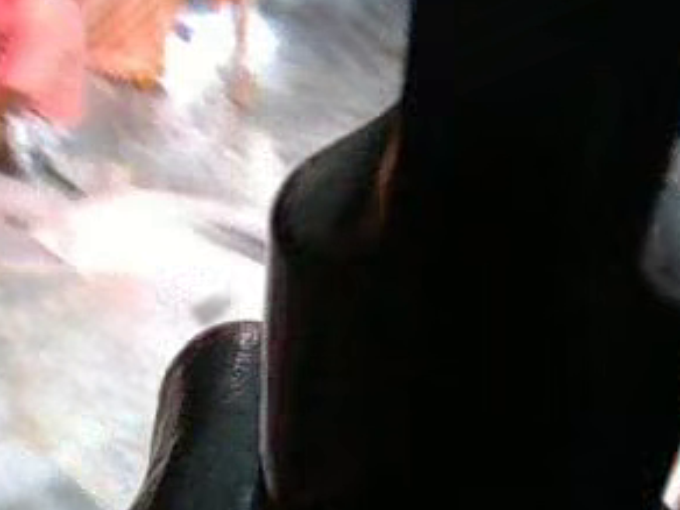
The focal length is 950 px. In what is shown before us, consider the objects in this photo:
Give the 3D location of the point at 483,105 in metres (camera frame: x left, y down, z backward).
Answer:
(-0.009, -0.009, -0.062)

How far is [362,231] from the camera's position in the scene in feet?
0.21

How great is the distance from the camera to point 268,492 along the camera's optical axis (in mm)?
60

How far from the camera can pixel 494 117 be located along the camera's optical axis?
62 mm

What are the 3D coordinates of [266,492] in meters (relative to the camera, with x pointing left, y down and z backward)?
(0.005, 0.015, -0.061)

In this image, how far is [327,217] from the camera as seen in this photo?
0.07 meters

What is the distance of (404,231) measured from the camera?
0.203ft

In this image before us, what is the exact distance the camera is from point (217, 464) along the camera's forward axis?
0.07m

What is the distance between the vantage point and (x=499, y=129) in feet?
0.20

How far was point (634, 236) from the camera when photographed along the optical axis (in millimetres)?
64

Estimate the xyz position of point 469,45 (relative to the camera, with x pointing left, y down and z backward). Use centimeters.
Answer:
(-0.8, -1.3, -6.1)

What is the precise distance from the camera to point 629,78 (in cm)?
6.1
